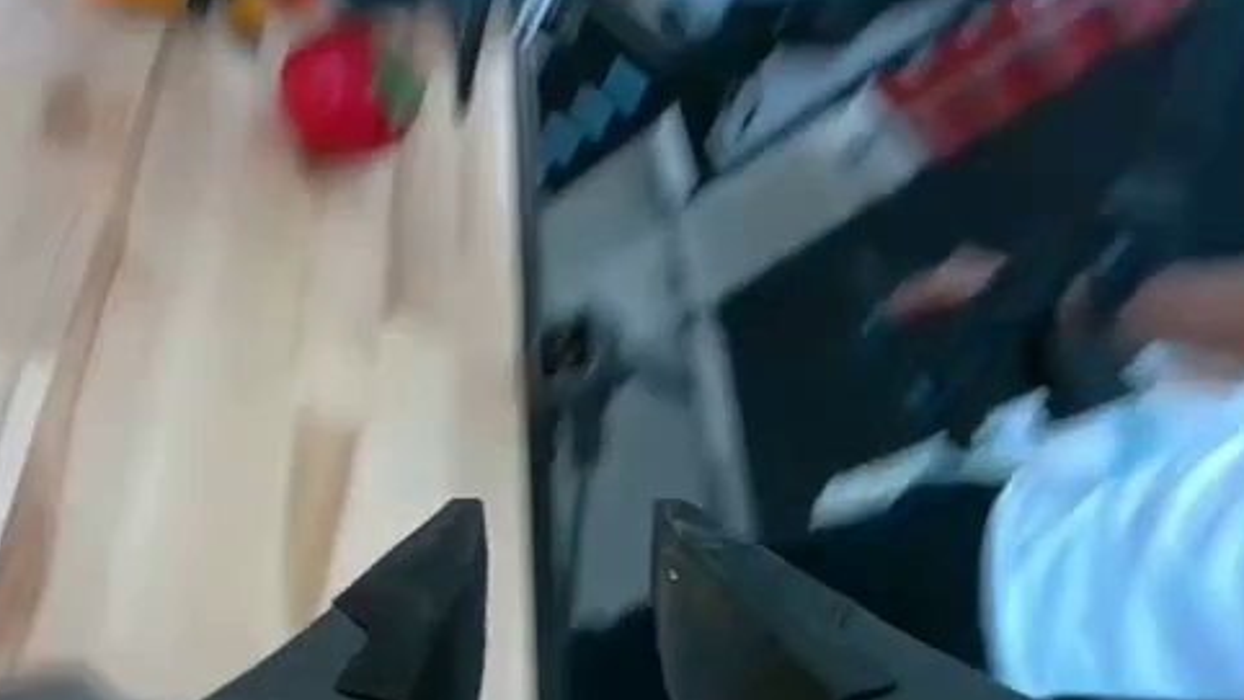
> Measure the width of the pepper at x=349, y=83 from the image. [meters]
0.063 meters
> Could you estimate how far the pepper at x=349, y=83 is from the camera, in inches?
14.9 inches
